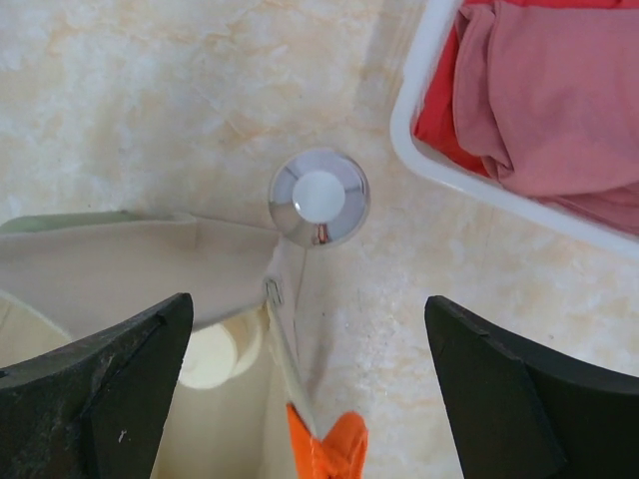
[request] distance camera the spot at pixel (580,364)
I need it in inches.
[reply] About 3.2 in
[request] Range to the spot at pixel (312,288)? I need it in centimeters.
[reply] About 39.9 cm
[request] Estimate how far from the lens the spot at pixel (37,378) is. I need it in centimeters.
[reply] About 7.0 cm
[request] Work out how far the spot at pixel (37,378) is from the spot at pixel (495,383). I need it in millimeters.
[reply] About 96 mm
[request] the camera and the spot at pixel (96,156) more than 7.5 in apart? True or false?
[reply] True
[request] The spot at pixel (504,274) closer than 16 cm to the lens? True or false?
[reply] False
